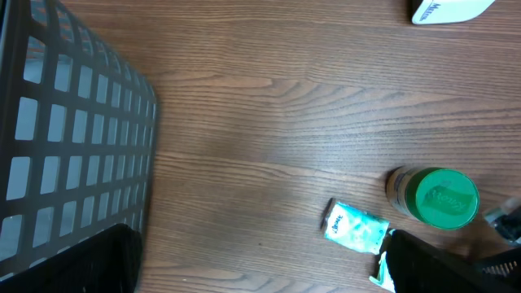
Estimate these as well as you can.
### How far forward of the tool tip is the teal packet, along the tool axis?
0.191 metres forward.

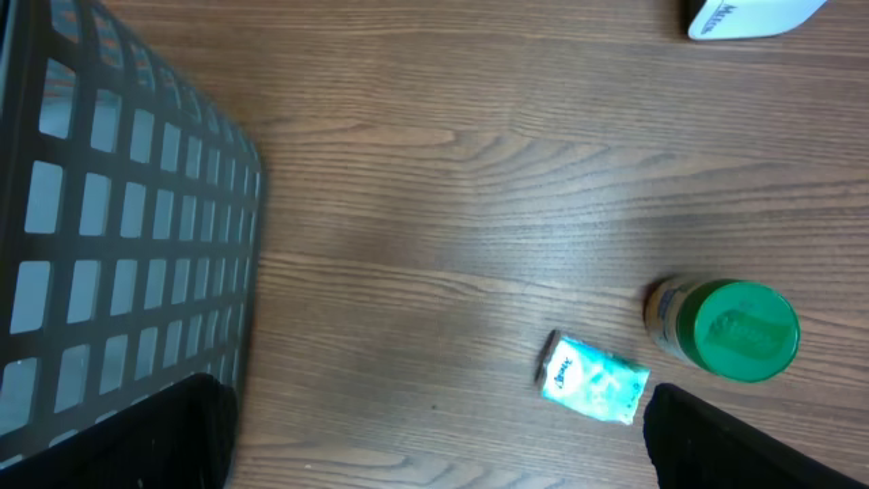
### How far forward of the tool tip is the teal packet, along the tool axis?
0.191 metres forward.

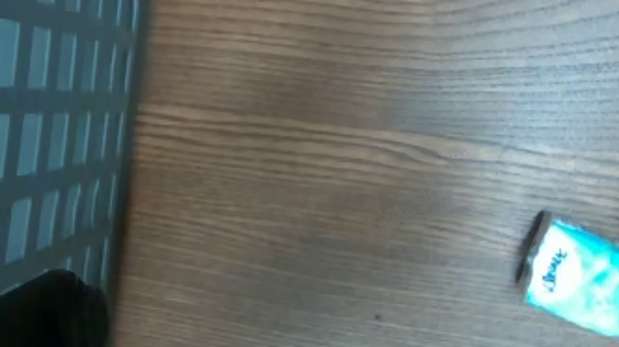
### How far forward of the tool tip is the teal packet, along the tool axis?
0.191 metres forward.

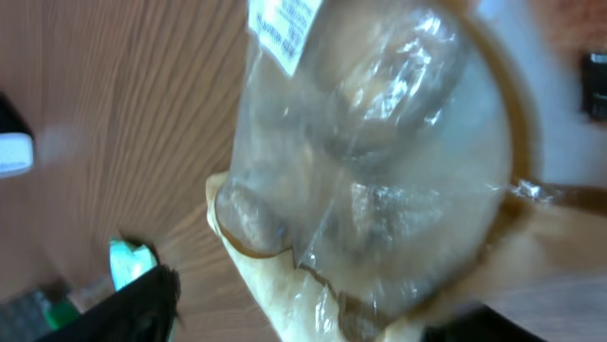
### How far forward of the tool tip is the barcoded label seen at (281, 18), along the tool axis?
0.077 metres forward.

